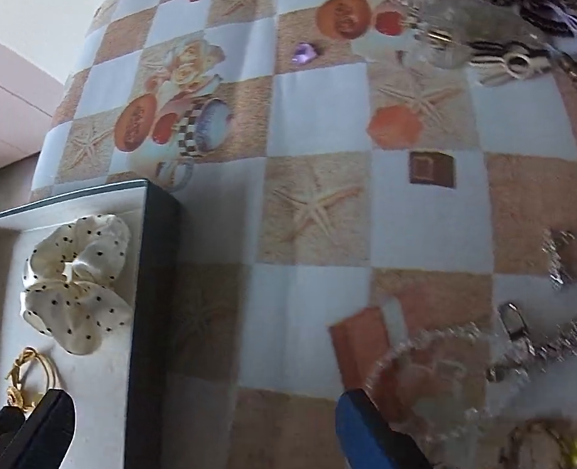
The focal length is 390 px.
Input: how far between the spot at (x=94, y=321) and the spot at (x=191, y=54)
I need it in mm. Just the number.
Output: 217
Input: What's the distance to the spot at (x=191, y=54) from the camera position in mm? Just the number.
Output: 281
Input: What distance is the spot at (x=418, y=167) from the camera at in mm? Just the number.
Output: 199
